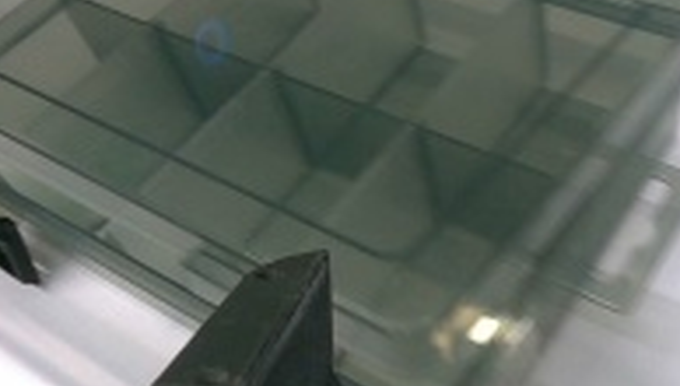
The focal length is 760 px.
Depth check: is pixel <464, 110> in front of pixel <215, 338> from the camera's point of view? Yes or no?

No.

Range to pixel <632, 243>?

15.9 cm.

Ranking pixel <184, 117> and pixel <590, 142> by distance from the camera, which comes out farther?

Pixel <184, 117>.

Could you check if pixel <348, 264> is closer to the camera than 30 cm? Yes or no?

Yes.

